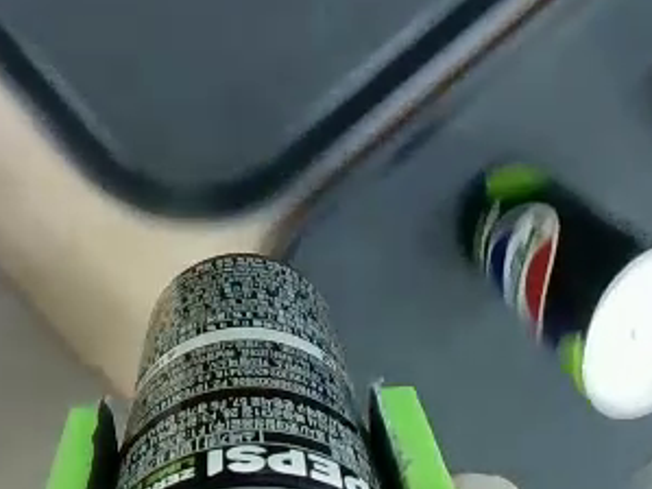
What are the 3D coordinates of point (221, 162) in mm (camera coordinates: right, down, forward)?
(-41, -32, 308)

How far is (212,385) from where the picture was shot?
0.130 metres

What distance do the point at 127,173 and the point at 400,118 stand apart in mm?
111

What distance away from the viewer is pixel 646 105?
33.9 cm

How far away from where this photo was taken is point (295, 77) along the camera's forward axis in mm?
302

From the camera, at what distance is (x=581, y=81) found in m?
0.328

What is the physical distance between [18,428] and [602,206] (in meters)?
0.284

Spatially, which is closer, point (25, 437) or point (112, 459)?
point (112, 459)

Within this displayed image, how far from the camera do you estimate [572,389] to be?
1.261ft

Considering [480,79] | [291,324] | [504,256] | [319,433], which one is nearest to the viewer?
[319,433]

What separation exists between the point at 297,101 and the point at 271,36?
28 millimetres

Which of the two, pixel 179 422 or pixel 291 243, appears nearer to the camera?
pixel 179 422

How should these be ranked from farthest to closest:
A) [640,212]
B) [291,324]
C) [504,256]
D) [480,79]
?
[640,212] > [480,79] > [504,256] > [291,324]

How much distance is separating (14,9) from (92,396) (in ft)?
0.550

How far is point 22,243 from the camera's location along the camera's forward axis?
0.303 metres

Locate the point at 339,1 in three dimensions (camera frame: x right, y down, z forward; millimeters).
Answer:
(7, -93, 295)

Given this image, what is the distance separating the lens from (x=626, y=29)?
32.4cm

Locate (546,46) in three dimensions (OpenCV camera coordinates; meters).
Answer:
(0.095, -0.081, 0.319)

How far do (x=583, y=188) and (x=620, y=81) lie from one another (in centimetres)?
5.1

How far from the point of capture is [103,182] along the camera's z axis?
0.982 ft

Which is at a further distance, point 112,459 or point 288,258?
point 288,258

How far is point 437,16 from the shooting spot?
1.000 ft

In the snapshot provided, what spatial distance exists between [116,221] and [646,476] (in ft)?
1.064
